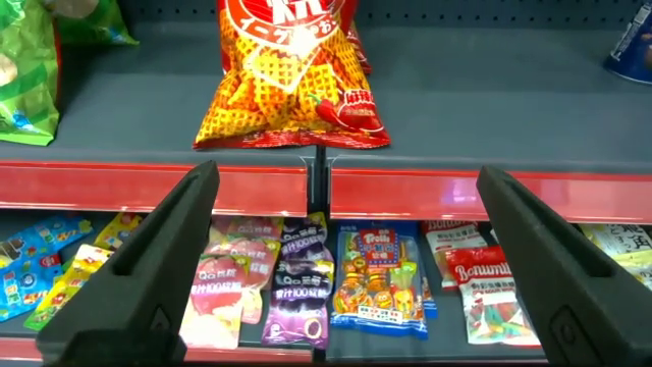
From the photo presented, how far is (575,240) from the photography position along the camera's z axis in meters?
0.087

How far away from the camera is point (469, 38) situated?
1.433 ft

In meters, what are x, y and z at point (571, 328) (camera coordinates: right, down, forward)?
(0.058, 0.032, 0.078)

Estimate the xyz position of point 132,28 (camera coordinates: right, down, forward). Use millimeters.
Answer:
(-253, -215, 437)

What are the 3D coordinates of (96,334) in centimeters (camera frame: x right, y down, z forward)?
(-4.3, 2.7, 6.3)

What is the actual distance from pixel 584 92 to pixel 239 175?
35.7 centimetres

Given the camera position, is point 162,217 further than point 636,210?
No

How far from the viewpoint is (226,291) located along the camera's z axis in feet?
1.910

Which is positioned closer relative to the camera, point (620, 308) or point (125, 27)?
point (620, 308)

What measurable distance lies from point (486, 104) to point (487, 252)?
403 millimetres

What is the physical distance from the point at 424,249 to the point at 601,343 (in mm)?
626

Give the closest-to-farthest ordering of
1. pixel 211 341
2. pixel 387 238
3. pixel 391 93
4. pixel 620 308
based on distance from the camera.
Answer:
pixel 620 308
pixel 391 93
pixel 211 341
pixel 387 238

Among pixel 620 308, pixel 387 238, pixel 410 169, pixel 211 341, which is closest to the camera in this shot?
pixel 620 308

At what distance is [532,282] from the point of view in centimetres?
9.4

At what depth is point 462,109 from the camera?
1.042 ft

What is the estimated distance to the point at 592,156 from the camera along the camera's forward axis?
267 millimetres

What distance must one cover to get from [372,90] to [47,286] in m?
0.674

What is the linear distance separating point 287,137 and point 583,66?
1.194 ft

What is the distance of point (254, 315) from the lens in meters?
0.573

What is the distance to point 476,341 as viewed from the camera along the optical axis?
1.808ft

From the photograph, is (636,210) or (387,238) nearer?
(636,210)

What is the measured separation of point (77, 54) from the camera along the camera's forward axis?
0.387m

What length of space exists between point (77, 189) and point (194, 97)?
0.128m
